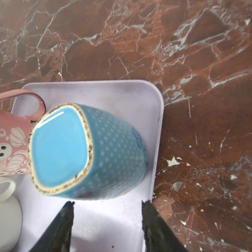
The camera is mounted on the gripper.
| planar gripper move to the blue mug seen at x=62, y=148 | Left 2.6 cm, up 3.7 cm. |
| depth to the blue mug seen at x=62, y=148 | 8.8 cm. |
